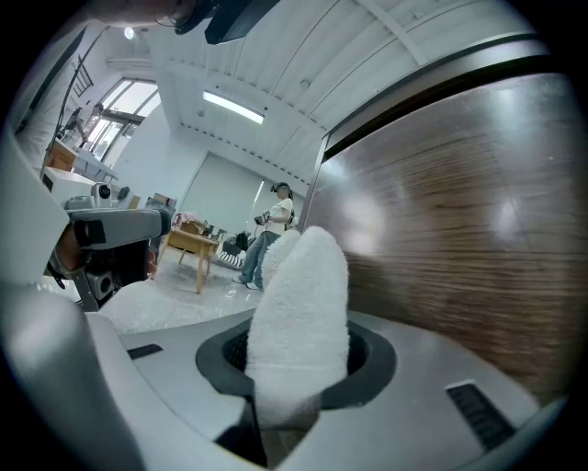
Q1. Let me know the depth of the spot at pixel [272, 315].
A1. Approximately 7.5 cm.

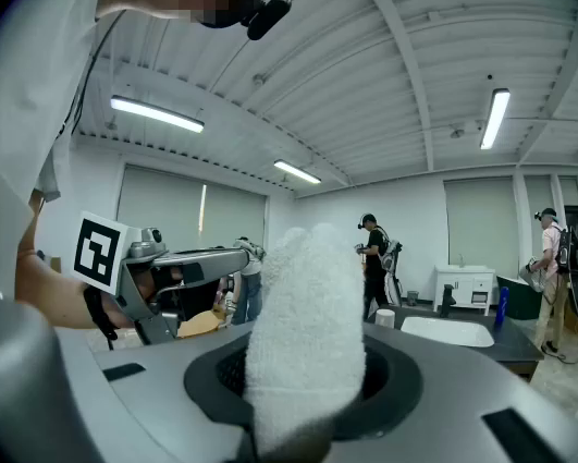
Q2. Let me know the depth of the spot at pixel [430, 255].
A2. Approximately 276.5 cm.

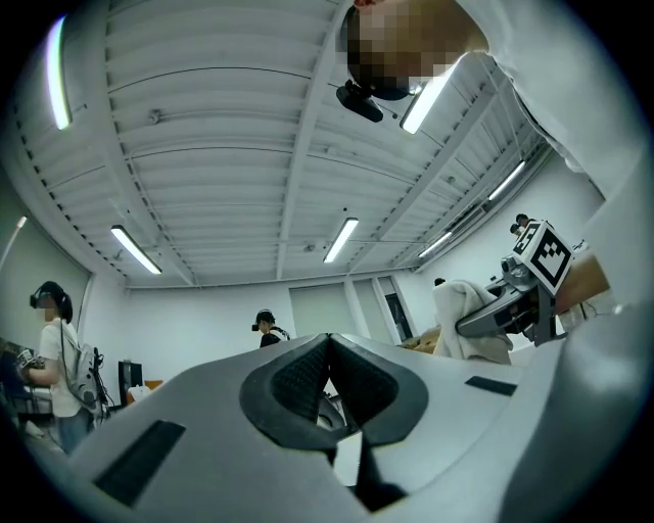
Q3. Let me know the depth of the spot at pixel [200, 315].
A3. Approximately 277.6 cm.

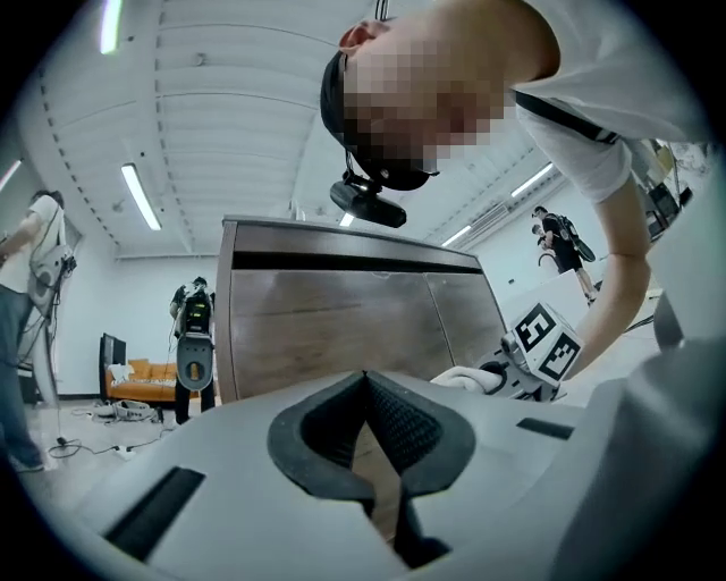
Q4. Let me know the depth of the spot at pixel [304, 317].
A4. Approximately 23.6 cm.

